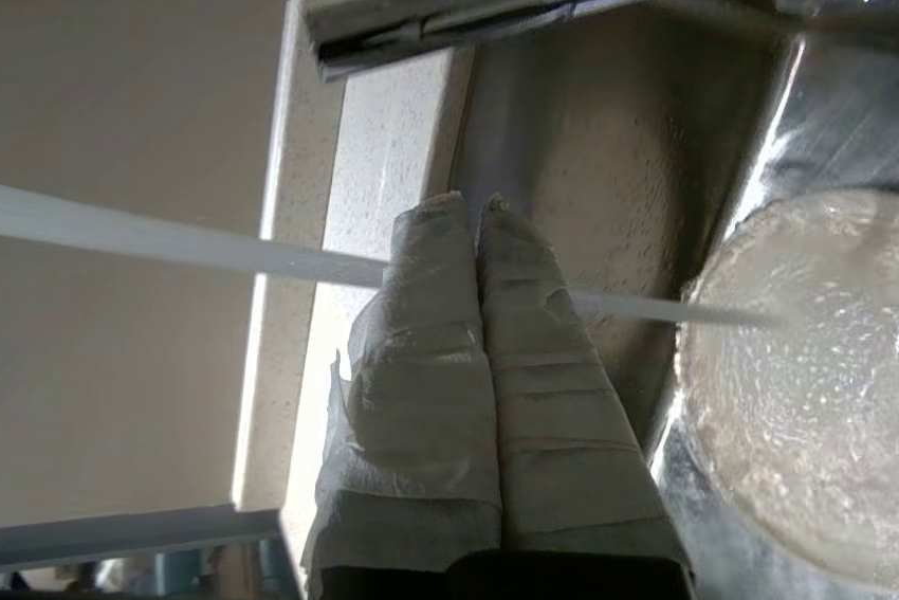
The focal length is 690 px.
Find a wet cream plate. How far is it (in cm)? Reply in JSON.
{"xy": [876, 389], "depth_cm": 33.3}
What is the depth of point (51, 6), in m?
0.419
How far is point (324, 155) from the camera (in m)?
0.506
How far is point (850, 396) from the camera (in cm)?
34.4
